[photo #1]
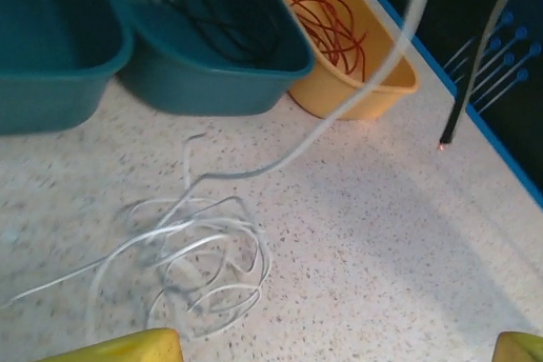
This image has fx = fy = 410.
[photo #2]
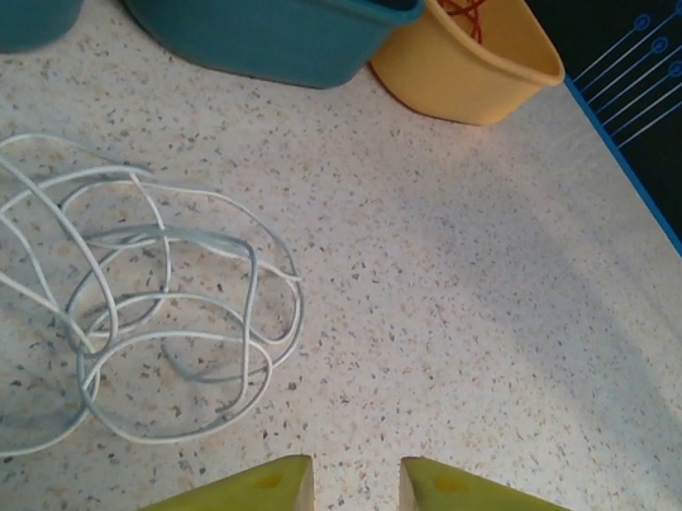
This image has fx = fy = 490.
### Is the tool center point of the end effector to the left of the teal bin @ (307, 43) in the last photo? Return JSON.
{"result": false}

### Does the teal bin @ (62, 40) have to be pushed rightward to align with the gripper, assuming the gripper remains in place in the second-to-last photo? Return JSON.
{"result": true}

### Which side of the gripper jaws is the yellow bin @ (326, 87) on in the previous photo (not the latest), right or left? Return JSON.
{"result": "left"}

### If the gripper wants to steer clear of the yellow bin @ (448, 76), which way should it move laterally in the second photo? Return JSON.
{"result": "left"}

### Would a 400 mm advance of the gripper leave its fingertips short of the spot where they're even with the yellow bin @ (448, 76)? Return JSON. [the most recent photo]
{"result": false}

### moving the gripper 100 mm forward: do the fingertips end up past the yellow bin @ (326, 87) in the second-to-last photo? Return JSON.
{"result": false}

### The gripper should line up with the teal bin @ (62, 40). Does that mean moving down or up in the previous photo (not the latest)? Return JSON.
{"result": "up"}

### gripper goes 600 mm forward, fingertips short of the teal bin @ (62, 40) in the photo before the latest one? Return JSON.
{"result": false}

